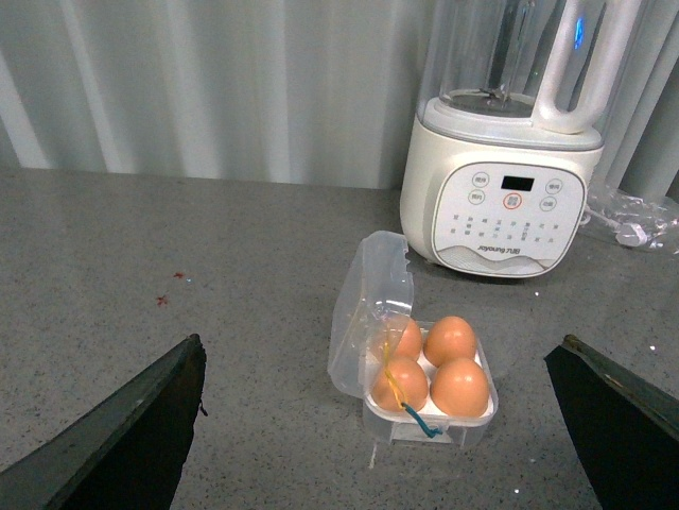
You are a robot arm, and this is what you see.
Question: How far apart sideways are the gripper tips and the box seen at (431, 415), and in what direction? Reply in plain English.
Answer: That's 5.7 cm to the right.

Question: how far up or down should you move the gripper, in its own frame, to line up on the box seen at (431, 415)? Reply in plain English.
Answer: It's 17.6 cm down.

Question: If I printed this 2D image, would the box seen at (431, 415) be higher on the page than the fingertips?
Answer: No.

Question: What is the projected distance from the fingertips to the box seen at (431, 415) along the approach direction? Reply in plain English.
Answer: Looks like 12.8 cm.

